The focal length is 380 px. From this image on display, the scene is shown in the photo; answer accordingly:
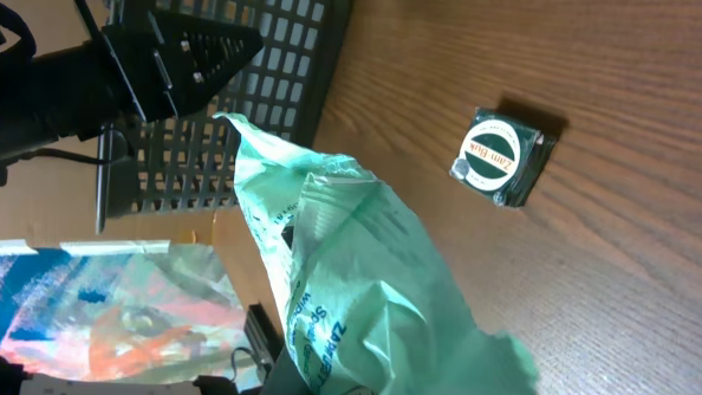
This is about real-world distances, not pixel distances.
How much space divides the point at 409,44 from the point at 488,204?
204mm

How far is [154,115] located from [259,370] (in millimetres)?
519

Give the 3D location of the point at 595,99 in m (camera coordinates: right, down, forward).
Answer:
(0.169, -0.067, 0.269)

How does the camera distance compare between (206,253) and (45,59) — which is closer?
(45,59)

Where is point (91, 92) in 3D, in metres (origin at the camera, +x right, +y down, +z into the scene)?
(-0.178, -0.072, 0.256)

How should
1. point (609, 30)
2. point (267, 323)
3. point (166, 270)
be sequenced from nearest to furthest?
1. point (609, 30)
2. point (267, 323)
3. point (166, 270)

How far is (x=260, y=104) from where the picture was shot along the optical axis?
0.499 metres

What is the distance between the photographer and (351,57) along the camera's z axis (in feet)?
1.688

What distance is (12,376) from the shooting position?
14.49 inches

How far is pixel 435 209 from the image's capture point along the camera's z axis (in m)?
0.382

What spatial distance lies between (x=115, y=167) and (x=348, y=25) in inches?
13.65

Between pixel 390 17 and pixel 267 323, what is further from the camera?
pixel 267 323

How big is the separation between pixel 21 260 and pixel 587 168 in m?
1.045

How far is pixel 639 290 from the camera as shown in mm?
242

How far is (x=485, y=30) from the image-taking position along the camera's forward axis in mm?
345

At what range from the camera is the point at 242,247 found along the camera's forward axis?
2.695ft

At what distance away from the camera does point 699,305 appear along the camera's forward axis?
22.0 centimetres

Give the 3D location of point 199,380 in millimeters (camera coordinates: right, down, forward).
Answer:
(-202, 243, 499)

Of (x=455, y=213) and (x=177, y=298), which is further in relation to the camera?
(x=177, y=298)

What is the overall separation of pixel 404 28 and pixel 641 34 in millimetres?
238

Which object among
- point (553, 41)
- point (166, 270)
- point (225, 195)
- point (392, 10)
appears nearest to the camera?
point (553, 41)

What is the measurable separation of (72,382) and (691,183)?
569mm

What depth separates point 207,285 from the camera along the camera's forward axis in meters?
1.086
